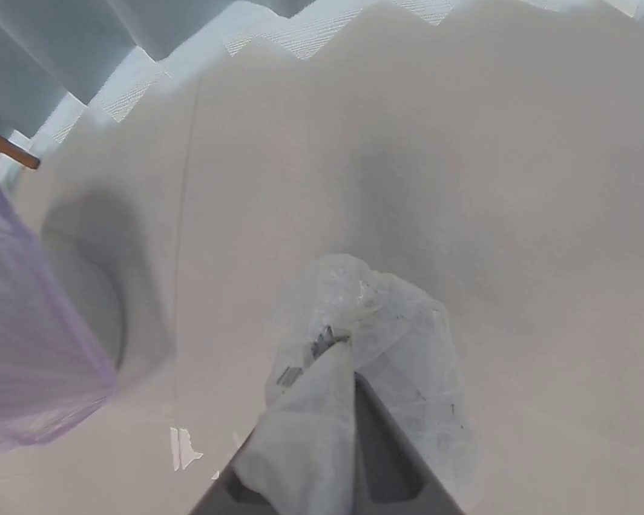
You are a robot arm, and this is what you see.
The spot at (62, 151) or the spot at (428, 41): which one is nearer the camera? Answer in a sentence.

The spot at (428, 41) is closer to the camera.

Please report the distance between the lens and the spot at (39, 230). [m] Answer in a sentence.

It's about 0.420 m away.

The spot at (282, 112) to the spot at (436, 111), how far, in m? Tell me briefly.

Best guess: 0.176 m.

